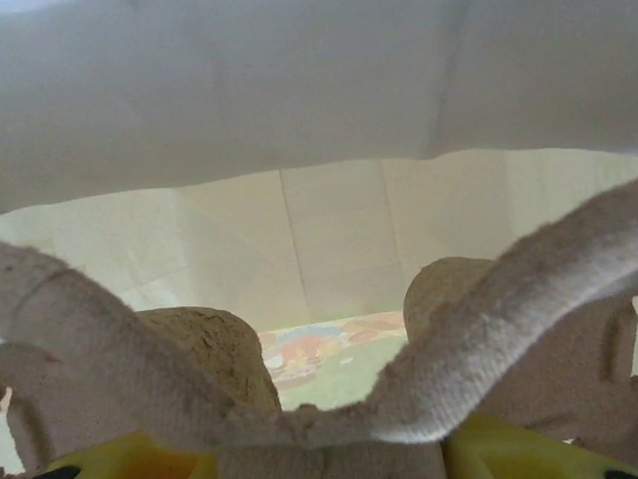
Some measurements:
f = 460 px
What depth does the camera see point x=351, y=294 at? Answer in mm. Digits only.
300
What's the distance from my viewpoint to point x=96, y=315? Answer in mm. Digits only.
67
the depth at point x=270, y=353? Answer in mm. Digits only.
304
